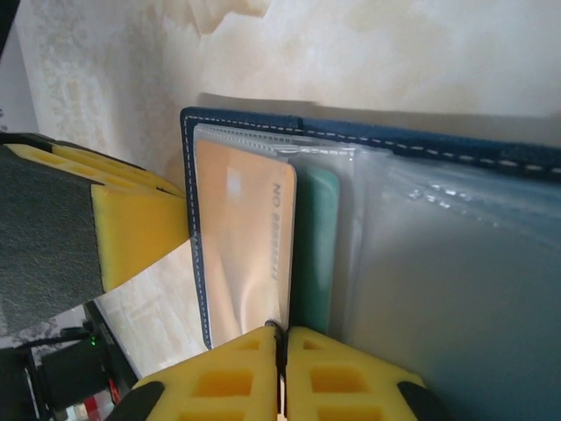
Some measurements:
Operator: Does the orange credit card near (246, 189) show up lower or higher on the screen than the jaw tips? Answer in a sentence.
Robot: In the image, the orange credit card near (246, 189) appears higher than the jaw tips.
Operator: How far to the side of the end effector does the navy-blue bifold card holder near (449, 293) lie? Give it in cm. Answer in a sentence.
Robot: The left-right offset of the navy-blue bifold card holder near (449, 293) with respect to the end effector is 3.0 cm to the right.
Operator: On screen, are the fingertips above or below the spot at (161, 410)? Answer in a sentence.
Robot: In the picture, the fingertips are above the spot at (161, 410).
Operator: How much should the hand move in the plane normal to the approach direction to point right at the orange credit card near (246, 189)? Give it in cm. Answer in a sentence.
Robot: The sideways and vertical offset from the gripper's axis to the orange credit card near (246, 189) is 1.0 cm to the left and 3.6 cm up.
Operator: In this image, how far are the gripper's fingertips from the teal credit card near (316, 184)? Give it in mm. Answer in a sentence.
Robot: Measured at the fingertips, my distance to the teal credit card near (316, 184) is 44 mm.
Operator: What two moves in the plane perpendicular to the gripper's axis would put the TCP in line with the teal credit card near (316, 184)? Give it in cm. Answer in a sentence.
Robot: In gripper coordinates, pointing the fingers straight at the teal credit card near (316, 184) calls for a shift of 0.8 cm to the right and 4.3 cm up.
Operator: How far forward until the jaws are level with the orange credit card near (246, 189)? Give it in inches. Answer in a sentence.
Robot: The axial distance from the jaws to the orange credit card near (246, 189) is 0.9 in.
